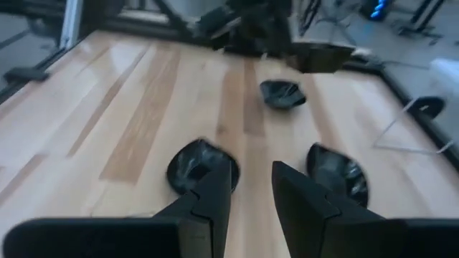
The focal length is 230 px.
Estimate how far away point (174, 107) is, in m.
0.40
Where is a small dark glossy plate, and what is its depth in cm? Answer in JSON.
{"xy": [199, 158], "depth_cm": 30.2}
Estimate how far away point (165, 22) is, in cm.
60.3
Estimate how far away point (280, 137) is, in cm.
38.5
